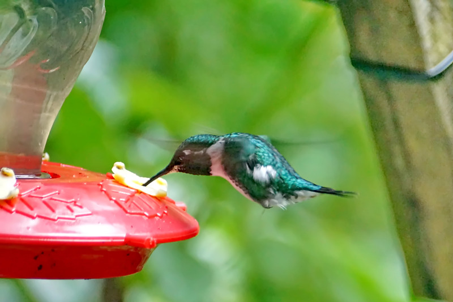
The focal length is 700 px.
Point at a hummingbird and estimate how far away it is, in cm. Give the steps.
Pixel: (245, 167)
Edge pixels: (177, 149), (352, 195)
Apparent size = √((352 − 177)² + (195 − 149)²) = 181 px
Physical size ≈ 6.3 cm
Distance from the camera = focal length × physical size / apparent size = 700 × 6.3 / 181 = 24.4 cm
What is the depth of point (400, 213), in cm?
22.1
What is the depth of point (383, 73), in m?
0.20
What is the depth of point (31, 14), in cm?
22.8
